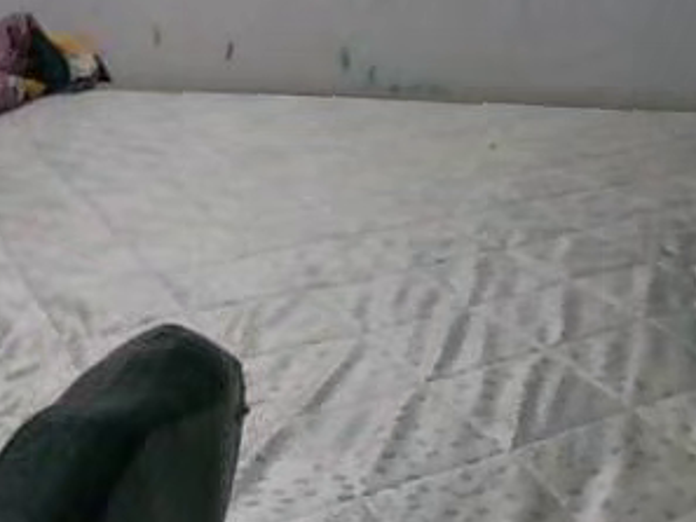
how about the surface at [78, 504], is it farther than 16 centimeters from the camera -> no
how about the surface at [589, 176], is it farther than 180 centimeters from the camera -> no
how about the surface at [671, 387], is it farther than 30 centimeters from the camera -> yes
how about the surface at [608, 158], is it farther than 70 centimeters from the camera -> yes
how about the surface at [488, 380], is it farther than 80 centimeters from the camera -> no
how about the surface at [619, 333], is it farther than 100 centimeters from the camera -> no
